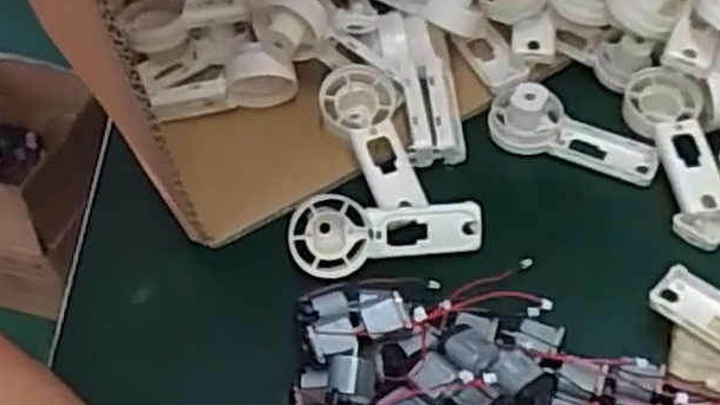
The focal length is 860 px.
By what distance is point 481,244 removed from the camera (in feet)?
1.406

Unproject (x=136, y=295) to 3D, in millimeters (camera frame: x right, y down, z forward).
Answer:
(-109, 46, 423)

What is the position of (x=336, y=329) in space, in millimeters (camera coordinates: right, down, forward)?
(-10, 55, 368)

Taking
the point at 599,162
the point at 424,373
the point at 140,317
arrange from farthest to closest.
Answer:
the point at 599,162 → the point at 140,317 → the point at 424,373

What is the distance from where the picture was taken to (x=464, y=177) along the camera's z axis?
471mm

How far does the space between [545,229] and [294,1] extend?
0.177 m

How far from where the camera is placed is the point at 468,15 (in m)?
0.472

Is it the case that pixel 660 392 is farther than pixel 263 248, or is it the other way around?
pixel 263 248

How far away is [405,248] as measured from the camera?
41.8 cm

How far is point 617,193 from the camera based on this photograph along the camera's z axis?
1.486 feet

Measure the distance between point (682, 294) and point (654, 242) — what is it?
0.046m

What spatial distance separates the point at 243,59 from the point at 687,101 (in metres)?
0.244

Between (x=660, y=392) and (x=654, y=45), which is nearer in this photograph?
(x=660, y=392)

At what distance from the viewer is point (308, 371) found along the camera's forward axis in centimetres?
37.2

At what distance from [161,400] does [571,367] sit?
0.181m

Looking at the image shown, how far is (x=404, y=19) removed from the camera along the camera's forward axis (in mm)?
480

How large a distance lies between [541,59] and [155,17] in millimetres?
227

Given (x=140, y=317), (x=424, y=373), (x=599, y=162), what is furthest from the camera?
(x=599, y=162)

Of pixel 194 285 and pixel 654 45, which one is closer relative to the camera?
pixel 194 285

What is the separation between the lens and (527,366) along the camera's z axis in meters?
0.351

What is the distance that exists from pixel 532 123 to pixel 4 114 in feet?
3.526

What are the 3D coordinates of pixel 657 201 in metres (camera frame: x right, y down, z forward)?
(0.154, 0.000, 0.442)

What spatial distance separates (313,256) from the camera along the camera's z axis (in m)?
0.418
